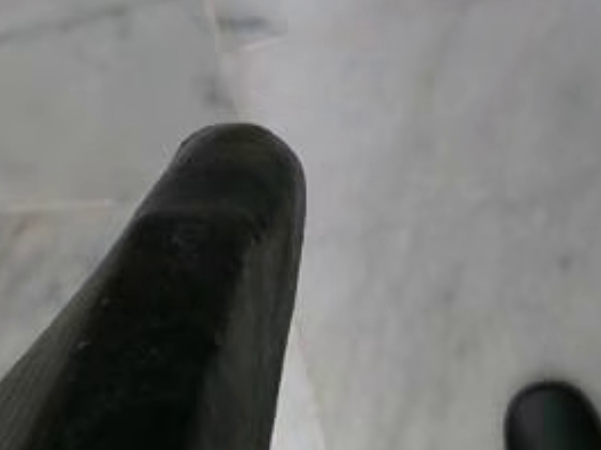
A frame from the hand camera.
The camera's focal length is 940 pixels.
1. Quick one: depth of the point at [471, 46] (millimetres)? Number only.
652
2. How far is the point at [442, 202] located from the point at [490, 348] (millimetres)? Number only.
107
3. Depth estimate for the point at [442, 202], please. In millimetres, please. Number only.
656
4. how far away is the point at [131, 26] from the camera in this shot
In millimetres, please. Number only.
713
